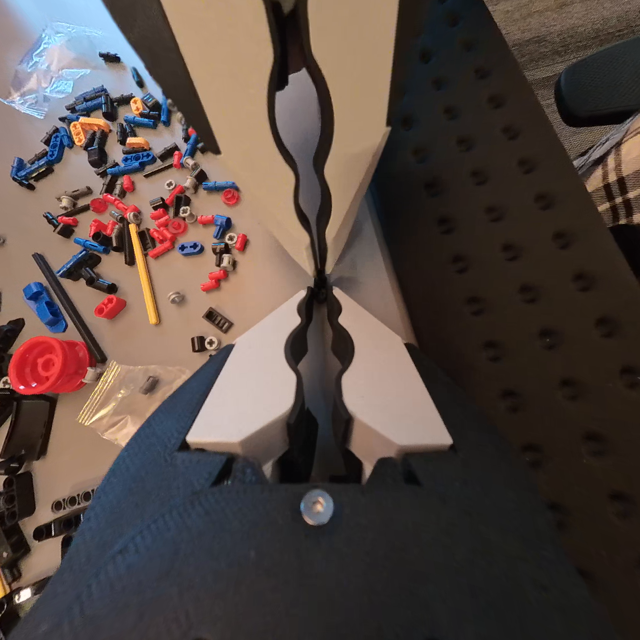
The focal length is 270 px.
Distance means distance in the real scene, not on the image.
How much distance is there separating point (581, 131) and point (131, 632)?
146.9cm

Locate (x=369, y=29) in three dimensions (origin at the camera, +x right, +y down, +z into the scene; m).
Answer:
(0.014, -0.080, 0.074)

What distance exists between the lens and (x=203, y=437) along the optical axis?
0.065 metres

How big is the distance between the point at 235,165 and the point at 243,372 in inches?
2.73

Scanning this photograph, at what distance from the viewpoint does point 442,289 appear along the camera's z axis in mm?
129

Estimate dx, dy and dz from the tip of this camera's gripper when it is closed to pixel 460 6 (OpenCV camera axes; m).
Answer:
(0.086, -0.177, 0.013)

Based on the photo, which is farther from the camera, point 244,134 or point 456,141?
point 456,141

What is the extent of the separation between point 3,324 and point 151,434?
0.648 feet

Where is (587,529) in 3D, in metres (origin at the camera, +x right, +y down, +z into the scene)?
(0.100, 0.078, 0.101)

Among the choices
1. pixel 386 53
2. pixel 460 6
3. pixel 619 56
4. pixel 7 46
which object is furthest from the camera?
pixel 619 56

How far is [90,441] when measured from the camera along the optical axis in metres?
0.150

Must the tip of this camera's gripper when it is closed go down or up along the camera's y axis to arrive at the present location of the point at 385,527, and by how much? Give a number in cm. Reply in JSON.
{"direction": "down", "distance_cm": 5.1}

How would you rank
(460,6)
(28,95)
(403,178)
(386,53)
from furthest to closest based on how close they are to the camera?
(28,95)
(460,6)
(403,178)
(386,53)

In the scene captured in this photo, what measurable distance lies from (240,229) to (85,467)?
0.526 ft

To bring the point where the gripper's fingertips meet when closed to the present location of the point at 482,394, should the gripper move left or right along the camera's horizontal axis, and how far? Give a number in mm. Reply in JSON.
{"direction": "right", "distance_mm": 70}

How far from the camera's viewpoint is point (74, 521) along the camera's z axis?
13.4 centimetres

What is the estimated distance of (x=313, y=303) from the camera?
0.504ft

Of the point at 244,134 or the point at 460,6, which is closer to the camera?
the point at 244,134

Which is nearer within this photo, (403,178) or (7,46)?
(403,178)

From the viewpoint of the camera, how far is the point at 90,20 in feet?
0.759

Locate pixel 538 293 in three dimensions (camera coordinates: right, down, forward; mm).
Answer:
(99, -12, 122)

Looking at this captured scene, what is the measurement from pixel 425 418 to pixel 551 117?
1405 mm

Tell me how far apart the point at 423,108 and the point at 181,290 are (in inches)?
6.93

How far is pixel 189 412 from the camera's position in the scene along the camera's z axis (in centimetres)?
7.1

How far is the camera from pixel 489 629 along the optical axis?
37 millimetres

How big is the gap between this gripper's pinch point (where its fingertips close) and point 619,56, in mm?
386

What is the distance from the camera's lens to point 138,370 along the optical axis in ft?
0.501
